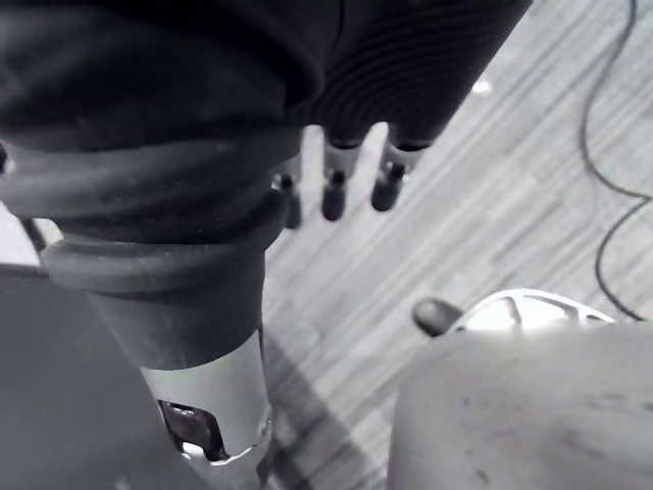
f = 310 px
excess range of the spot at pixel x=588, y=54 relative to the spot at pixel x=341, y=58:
405 mm
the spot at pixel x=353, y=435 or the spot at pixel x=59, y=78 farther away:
the spot at pixel x=353, y=435
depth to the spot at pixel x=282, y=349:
611 mm
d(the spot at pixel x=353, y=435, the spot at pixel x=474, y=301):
317 mm
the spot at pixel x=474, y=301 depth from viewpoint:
517 mm
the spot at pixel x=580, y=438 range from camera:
76 mm
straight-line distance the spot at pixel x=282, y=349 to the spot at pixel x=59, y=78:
616 mm
